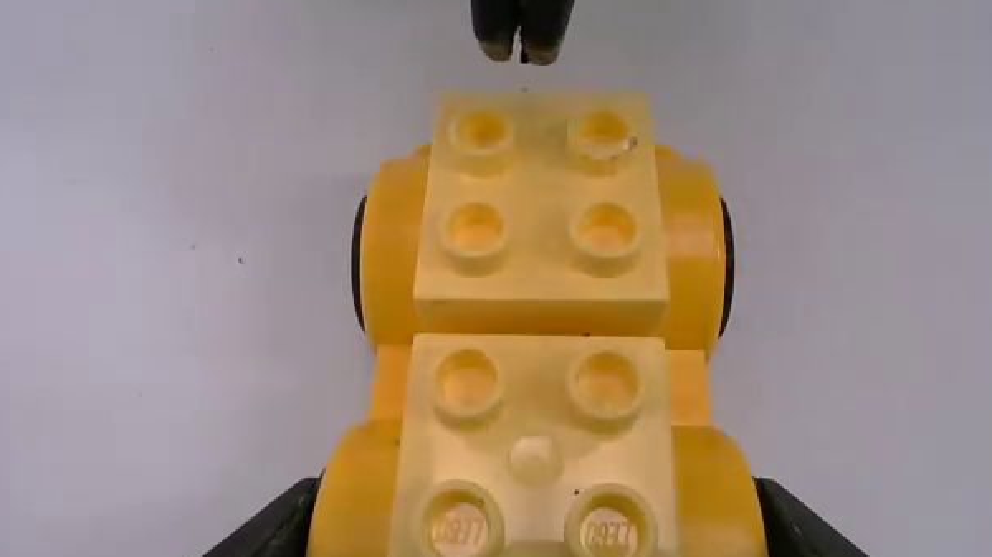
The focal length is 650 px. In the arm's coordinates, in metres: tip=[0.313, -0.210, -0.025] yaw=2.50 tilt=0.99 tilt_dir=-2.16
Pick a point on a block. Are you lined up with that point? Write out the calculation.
Block: pixel (536, 554)
Spot straight below the gripper: (529, 518)
Offset right in the picture: about 0.003 m
Offset up in the picture: about -0.008 m
Picture right, in the arm's axes = (cos(yaw), sin(yaw)) = (cos(2.50), sin(2.50)) = (-0.801, 0.598)
Picture up, in the arm's axes = (-sin(yaw), cos(yaw)) = (-0.598, -0.801)
Move = offset right * picture right + offset up * picture up = 0.003 * (-0.801, 0.598) + (-0.008) * (-0.598, -0.801) = (0.002, 0.008) m
Goal = tip + move = (0.313, -0.210) + (0.002, 0.008) = (0.315, -0.202) m
Distance to move = sqrt(0.002^2 + 0.008^2) = 0.008 m
Lined up (within 0.02 m)? 0.008 < 0.02, so yes
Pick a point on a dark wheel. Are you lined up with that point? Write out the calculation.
Dark wheel: pixel (728, 227)
Spot straight below the gripper: (529, 518)
Offset right in the picture: about 0.034 m
Offset up in the picture: about 0.046 m
Picture right, in the arm's axes = (cos(yaw), sin(yaw)) = (cos(2.50), sin(2.50)) = (-0.801, 0.598)
Picture up, in the arm's axes = (-sin(yaw), cos(yaw)) = (-0.598, -0.801)
Move = offset right * picture right + offset up * picture up = 0.034 * (-0.801, 0.598) + 0.046 * (-0.598, -0.801) = (-0.055, -0.017) m
Goal = tip + move = (0.313, -0.210) + (-0.055, -0.017) = (0.258, -0.227) m
Distance to move = sqrt((-0.055)^2 + (-0.017)^2) = 0.058 m
Lined up (within 0.02 m)? 0.058 >= 0.02, so no
